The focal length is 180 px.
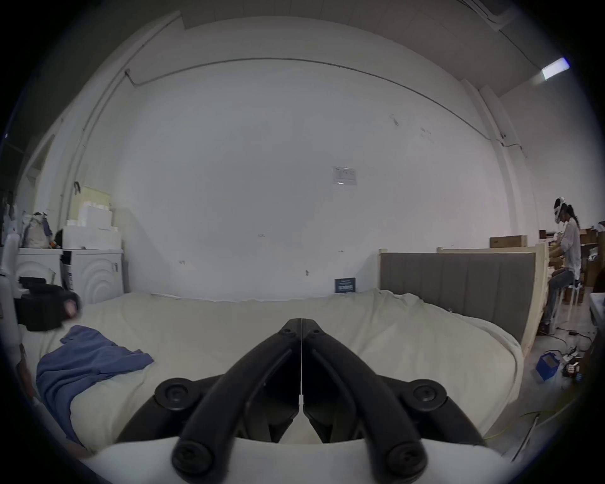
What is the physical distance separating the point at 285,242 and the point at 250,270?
1.078 ft

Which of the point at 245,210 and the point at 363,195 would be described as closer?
the point at 245,210

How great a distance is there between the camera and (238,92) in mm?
1314

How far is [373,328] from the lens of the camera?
25.02 inches

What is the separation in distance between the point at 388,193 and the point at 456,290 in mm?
1124

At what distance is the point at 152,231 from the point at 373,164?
6.720ft

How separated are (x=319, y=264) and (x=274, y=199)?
60.6 cm

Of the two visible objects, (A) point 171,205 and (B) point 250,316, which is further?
(A) point 171,205

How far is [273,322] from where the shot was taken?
2.530 feet

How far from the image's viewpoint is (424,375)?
0.320 m

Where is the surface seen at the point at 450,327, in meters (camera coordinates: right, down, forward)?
(0.578, 0.335, 0.491)

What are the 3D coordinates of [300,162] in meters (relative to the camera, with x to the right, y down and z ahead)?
(-0.015, -0.660, 1.378)

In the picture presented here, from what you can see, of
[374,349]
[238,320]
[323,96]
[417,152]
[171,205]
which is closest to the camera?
[374,349]

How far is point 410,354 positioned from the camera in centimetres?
43.2

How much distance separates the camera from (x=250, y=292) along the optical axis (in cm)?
125.5

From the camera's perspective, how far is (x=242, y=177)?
1296 mm

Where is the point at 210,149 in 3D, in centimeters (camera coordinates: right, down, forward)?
(-78.1, -78.9, 126.0)

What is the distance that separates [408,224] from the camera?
1522mm

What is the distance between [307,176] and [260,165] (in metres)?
0.392

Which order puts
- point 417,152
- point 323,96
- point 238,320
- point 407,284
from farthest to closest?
point 417,152 → point 323,96 → point 407,284 → point 238,320

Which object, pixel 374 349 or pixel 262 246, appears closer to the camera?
pixel 374 349

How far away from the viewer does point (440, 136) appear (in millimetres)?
1737

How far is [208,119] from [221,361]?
6.005ft
